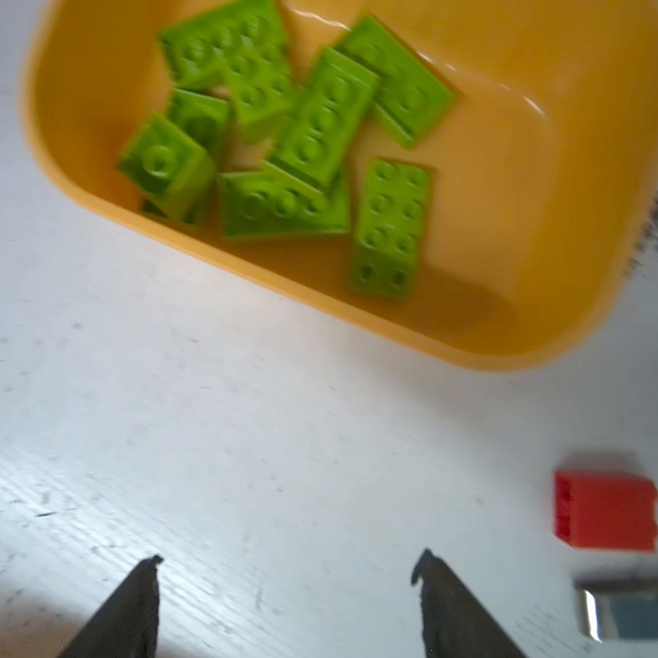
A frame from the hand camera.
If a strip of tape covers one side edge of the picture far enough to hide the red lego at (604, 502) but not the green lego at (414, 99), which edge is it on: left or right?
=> Right
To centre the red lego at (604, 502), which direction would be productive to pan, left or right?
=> Right
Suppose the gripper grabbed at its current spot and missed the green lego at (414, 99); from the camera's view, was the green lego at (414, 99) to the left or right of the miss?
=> Right
